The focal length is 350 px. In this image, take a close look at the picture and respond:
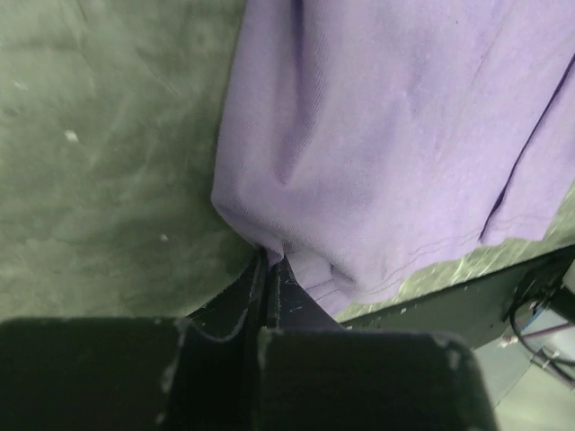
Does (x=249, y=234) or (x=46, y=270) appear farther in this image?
(x=249, y=234)

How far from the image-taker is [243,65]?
10.3 centimetres

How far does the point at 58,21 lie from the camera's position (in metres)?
0.078

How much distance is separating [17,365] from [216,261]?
0.110 m

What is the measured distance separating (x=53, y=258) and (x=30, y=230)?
0.46 inches

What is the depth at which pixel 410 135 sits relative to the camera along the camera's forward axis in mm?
155

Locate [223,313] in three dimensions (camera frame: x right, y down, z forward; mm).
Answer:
(-15, 23, 82)

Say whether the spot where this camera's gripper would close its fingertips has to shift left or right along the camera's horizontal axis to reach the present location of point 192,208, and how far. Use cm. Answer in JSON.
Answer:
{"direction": "left", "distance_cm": 2.7}

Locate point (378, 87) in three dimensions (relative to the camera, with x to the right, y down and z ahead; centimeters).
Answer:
(3.5, -4.9, 13.2)

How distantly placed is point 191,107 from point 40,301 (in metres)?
0.079

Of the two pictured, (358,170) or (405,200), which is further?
(405,200)

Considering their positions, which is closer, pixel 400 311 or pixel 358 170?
pixel 358 170

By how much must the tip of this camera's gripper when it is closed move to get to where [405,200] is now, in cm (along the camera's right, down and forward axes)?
(6.6, -2.6, 2.8)

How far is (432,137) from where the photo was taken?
16.6cm

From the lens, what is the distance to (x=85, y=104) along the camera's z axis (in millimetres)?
89

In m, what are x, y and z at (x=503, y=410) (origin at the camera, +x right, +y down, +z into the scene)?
(0.512, 0.455, 0.818)

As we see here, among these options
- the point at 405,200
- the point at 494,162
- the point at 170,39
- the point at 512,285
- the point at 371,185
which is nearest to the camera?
the point at 170,39

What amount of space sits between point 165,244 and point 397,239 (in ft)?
0.397

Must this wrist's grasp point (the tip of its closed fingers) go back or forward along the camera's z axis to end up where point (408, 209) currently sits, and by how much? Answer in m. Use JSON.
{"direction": "forward", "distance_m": 0.034}

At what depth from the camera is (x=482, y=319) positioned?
0.360 metres

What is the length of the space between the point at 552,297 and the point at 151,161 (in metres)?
0.479

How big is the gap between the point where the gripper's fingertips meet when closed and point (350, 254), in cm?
3.9

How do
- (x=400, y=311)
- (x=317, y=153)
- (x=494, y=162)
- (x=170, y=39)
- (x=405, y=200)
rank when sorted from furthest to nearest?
(x=400, y=311)
(x=494, y=162)
(x=405, y=200)
(x=317, y=153)
(x=170, y=39)

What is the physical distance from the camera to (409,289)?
0.244m

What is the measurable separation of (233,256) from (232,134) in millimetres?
53

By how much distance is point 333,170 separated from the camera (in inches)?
5.46

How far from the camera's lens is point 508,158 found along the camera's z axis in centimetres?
20.8
